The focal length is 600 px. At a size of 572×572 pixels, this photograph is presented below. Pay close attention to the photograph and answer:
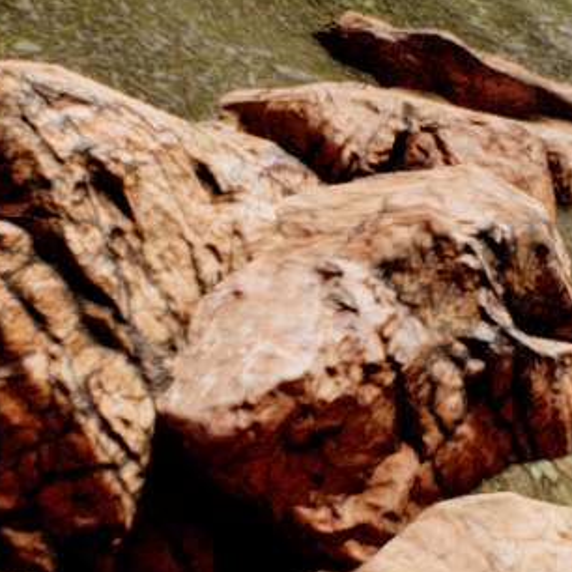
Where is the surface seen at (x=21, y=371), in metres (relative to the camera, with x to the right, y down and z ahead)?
(-6.03, 1.98, 14.89)

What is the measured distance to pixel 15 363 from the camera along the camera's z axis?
48.8 feet

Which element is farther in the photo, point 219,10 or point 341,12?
point 341,12

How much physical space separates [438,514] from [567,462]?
660 centimetres

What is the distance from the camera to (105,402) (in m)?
15.7

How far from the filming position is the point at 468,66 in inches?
1307

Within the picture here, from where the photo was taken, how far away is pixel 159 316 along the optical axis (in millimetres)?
17780

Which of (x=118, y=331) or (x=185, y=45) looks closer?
(x=118, y=331)

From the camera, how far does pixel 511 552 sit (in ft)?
49.8

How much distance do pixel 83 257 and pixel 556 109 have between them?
1169 inches

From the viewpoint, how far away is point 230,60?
3039 cm

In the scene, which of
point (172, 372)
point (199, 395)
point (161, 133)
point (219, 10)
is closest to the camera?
point (199, 395)

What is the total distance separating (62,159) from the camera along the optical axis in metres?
16.6

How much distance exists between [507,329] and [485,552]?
6.32m

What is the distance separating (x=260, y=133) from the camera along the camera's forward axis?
26037 mm

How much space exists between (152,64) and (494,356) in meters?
20.4

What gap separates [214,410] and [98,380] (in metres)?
3.16

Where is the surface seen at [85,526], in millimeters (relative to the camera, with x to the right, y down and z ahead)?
(-4645, 5702, 14971)

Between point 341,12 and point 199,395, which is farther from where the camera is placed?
point 341,12

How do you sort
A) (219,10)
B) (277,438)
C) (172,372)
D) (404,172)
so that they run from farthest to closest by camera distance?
(219,10)
(404,172)
(172,372)
(277,438)

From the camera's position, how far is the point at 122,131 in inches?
733

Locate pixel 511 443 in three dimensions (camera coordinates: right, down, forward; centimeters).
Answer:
(707, 493, 1789)

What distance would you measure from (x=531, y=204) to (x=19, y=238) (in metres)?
16.7
